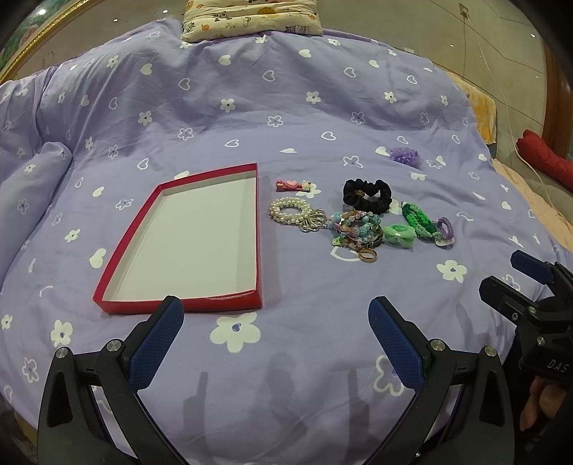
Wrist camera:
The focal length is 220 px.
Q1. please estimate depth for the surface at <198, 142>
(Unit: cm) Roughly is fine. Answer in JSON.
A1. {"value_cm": 51}

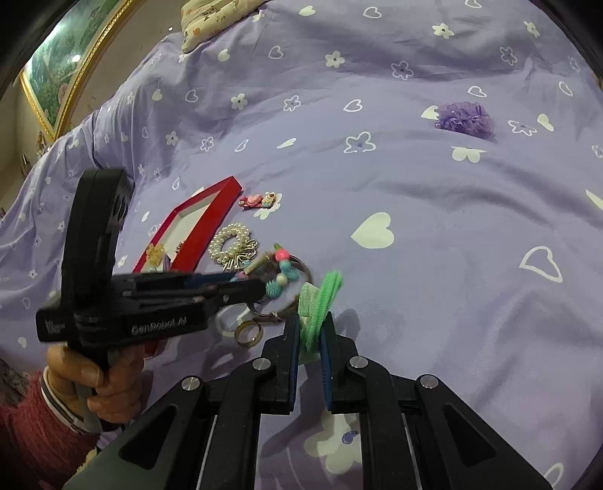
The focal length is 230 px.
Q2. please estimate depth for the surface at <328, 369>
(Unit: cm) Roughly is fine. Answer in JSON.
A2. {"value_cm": 8}

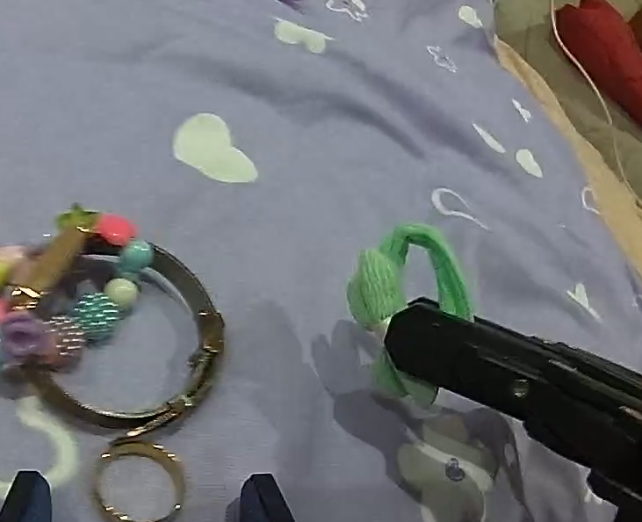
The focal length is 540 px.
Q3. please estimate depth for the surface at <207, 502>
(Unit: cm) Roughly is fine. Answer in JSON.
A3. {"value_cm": 12}

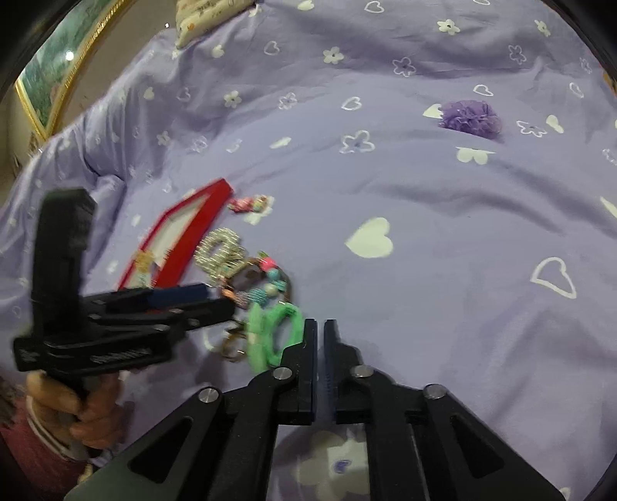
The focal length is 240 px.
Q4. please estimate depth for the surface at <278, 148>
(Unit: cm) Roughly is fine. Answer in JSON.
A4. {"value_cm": 34}

